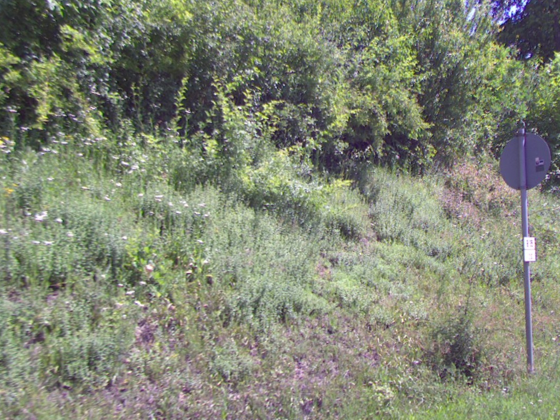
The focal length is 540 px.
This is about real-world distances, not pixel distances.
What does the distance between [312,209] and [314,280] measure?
4.91 ft

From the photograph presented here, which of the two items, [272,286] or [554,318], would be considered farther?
[554,318]

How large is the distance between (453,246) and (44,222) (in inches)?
216

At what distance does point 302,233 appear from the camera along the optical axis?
6.30 m

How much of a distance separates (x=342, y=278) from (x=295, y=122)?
311cm

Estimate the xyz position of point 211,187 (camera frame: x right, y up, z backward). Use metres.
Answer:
(-0.80, 0.25, -6.39)

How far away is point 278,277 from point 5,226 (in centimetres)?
236

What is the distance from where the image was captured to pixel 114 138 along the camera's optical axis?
6.19 m

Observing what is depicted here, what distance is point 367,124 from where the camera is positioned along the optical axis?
8.91 m

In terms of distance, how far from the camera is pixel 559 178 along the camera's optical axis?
13.5 m

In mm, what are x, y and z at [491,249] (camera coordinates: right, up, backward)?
(3297, -584, -8278)

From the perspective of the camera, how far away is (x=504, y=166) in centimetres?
600

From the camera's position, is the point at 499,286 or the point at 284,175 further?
the point at 499,286

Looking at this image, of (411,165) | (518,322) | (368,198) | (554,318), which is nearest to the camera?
(518,322)

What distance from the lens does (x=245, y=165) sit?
6467mm

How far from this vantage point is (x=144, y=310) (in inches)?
173

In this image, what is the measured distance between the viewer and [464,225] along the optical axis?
8.53 meters

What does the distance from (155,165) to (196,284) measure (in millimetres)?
1952

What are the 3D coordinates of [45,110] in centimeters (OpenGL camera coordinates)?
(-258, 105, -618)

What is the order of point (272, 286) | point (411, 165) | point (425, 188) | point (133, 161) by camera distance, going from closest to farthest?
point (272, 286)
point (133, 161)
point (425, 188)
point (411, 165)

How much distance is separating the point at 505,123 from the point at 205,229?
10.8 m

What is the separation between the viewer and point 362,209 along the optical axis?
735cm
